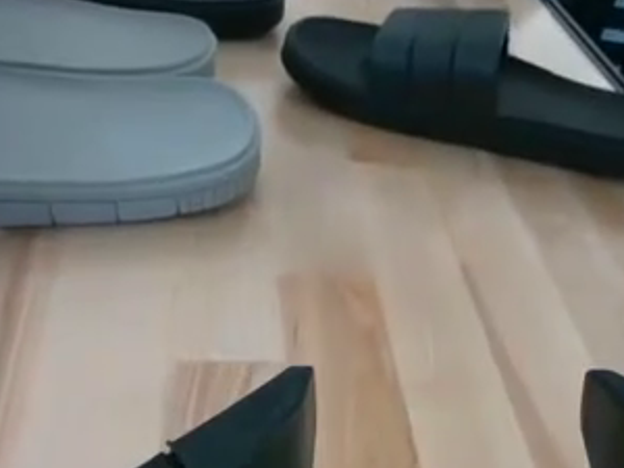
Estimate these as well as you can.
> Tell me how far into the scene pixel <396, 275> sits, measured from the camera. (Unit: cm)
26.8 centimeters
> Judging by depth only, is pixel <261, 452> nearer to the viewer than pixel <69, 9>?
yes
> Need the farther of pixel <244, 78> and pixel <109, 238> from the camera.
pixel <244, 78>
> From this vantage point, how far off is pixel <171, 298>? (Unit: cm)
25.0 centimeters
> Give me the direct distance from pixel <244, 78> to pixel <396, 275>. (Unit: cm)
16.1 centimeters
